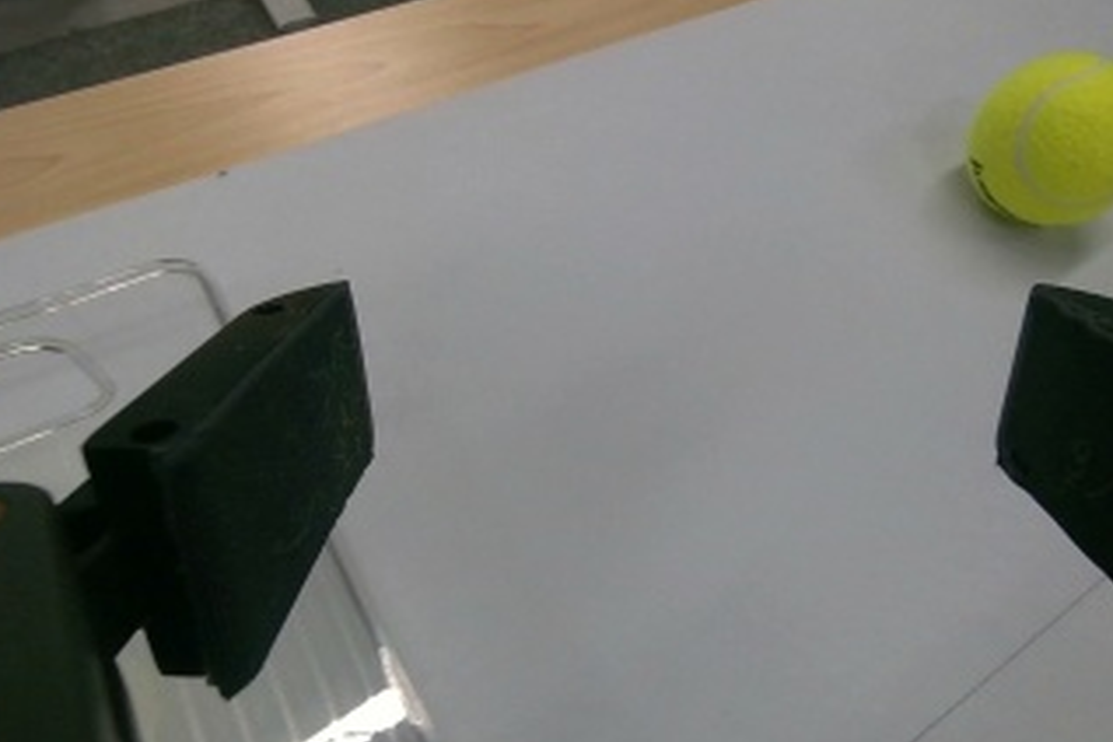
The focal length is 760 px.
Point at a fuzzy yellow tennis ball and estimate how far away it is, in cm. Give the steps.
Pixel: (1062, 141)
Opposite edges: (1062, 54), (1062, 222)
Size in pixels = 222 − 54 = 168 px
True size ≈ 6.3 cm
Depth = focal length × true size / size in pixels = 760 × 6.3 / 168 = 28.5 cm
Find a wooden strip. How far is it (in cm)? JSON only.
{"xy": [5, 169], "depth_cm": 31.2}
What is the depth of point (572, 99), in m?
0.336
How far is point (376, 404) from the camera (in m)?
0.248
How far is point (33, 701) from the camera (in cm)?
4.7
